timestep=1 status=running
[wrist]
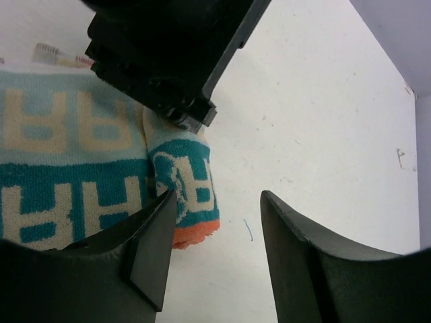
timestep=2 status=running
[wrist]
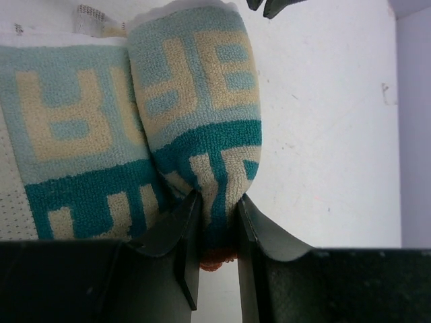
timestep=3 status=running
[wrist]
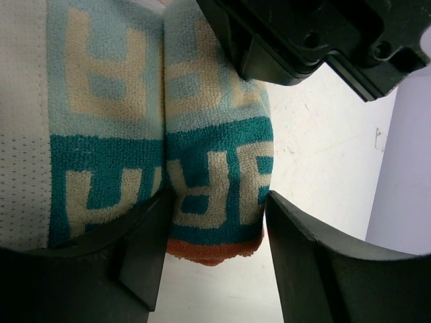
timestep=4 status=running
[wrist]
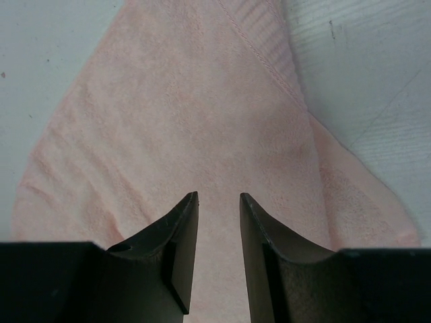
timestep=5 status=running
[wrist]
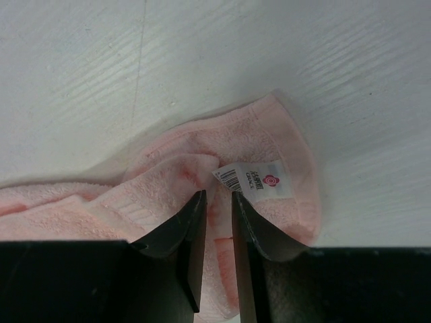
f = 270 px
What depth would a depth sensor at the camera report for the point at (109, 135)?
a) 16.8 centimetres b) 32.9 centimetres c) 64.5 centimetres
a
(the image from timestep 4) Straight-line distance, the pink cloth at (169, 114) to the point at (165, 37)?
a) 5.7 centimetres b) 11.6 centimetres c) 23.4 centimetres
a
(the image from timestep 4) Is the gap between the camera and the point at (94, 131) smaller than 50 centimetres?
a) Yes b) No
a
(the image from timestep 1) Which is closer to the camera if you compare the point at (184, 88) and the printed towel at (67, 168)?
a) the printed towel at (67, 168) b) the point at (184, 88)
b
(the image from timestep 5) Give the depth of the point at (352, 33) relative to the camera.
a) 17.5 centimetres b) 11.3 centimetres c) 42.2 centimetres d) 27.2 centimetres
b
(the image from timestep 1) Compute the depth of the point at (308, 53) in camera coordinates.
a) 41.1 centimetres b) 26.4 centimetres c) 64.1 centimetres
a
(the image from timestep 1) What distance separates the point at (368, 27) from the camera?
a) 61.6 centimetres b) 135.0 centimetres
a
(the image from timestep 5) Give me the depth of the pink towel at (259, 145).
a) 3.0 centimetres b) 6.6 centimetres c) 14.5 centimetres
c
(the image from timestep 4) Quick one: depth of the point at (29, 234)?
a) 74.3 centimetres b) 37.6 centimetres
b
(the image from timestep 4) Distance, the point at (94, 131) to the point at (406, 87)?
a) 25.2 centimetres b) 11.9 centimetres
a
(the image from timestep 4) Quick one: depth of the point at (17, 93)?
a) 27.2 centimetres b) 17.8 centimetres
a
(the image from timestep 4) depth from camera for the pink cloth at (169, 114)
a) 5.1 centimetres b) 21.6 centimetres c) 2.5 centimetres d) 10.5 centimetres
b
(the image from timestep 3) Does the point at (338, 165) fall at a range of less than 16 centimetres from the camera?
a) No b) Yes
a
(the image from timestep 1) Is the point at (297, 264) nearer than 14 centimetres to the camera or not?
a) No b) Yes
b
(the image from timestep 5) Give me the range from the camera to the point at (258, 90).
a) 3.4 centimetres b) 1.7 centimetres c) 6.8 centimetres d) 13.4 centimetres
d
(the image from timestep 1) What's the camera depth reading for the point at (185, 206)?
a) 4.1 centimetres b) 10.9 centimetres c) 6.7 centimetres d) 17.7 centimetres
d
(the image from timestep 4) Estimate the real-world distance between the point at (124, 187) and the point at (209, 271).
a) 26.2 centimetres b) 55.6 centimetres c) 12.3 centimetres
c
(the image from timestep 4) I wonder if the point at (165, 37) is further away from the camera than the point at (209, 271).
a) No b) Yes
a
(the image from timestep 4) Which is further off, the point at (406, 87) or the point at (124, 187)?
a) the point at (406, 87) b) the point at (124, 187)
b
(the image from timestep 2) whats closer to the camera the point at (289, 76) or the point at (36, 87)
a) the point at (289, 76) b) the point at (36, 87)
b
